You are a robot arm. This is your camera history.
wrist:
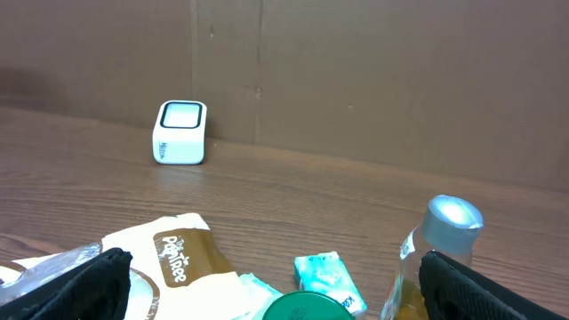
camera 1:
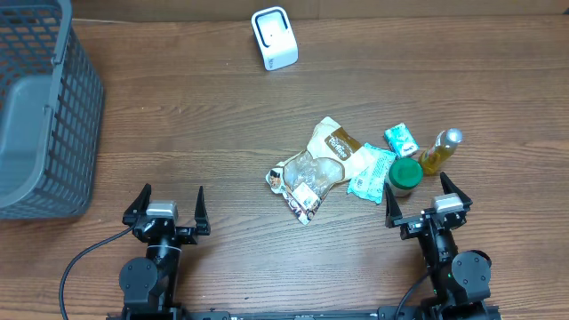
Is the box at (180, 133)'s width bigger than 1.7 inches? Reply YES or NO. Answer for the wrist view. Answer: YES.
